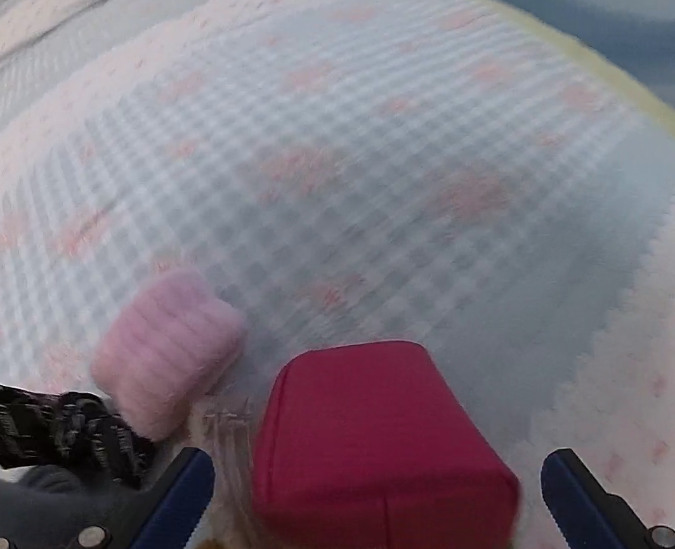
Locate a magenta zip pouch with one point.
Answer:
(374, 455)

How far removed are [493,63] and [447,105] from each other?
0.307 feet

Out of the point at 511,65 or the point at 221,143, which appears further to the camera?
the point at 511,65

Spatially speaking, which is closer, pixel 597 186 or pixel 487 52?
pixel 597 186

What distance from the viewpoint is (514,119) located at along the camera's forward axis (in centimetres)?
25.8

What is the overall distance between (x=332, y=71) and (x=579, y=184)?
20.8 centimetres

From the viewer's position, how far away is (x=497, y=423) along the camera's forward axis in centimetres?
16.0

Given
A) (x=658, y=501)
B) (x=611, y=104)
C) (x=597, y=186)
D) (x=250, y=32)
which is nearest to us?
(x=658, y=501)

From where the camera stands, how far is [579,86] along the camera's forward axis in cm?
28.8

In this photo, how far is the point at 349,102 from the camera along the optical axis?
10.60 inches

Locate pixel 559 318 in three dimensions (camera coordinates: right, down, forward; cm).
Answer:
(11.7, 2.0, 18.3)

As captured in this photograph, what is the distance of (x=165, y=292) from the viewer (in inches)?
6.38

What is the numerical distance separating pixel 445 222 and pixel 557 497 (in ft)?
0.53

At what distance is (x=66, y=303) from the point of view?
0.21 m

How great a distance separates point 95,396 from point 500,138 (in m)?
0.29

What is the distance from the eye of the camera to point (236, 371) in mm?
180

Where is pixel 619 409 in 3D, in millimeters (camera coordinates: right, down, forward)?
(148, 66, 156)

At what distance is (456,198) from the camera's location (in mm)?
222
